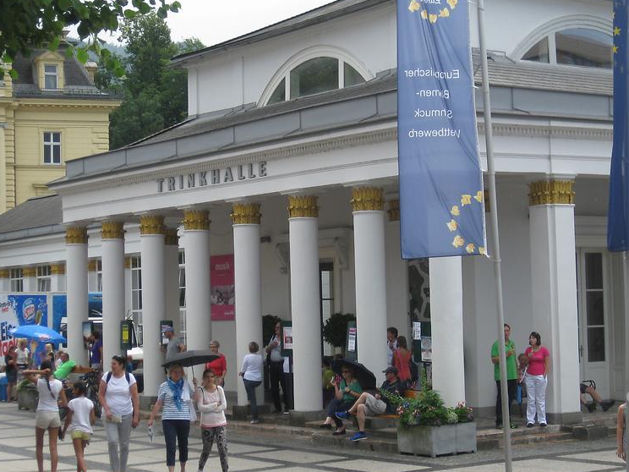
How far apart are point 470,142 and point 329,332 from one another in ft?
39.2

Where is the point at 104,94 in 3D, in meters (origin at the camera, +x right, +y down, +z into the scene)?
(-11.66, -7.86, 62.94)

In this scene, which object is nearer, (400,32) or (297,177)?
(400,32)

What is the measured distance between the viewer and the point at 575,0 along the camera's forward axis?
2505 centimetres

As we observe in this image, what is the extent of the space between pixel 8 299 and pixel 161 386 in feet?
63.8

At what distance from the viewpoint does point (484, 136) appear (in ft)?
63.4

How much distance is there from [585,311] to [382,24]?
7.45 m

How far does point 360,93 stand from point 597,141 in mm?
4850

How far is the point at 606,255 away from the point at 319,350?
21.6 ft

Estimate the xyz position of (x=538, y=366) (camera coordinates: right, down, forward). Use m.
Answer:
(3.90, 2.28, 19.83)

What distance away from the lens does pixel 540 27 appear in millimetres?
24354

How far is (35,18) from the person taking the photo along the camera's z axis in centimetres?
1094

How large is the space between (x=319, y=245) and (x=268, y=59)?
489cm

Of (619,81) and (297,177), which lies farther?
(297,177)

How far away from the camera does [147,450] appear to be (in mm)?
20676

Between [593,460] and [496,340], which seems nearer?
[593,460]

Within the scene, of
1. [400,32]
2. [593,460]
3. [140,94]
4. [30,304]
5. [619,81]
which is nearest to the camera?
[619,81]

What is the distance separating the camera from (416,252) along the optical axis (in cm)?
1441

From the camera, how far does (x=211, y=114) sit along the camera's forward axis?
29.6m

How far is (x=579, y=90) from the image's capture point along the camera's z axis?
2132 cm

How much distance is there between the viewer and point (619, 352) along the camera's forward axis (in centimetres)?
2382

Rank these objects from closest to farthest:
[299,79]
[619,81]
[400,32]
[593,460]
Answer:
[619,81] < [400,32] < [593,460] < [299,79]

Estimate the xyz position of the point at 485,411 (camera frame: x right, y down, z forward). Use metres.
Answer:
(3.28, 3.36, 21.78)
